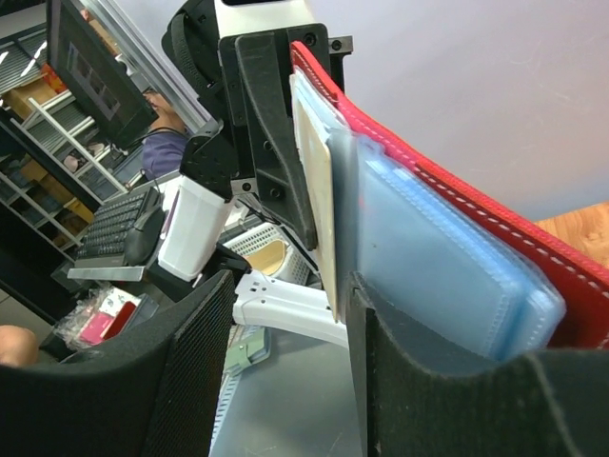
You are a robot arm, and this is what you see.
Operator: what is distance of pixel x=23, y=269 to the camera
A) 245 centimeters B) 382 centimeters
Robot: B
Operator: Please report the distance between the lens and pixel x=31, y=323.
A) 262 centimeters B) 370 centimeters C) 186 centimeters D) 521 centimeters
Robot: B
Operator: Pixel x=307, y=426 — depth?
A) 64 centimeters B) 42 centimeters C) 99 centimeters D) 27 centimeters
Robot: A
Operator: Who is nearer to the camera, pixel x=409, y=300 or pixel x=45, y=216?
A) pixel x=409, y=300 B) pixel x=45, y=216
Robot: A
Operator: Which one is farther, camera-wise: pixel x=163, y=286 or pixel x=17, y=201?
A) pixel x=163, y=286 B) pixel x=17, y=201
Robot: B
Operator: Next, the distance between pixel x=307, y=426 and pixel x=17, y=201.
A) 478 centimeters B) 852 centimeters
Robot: A
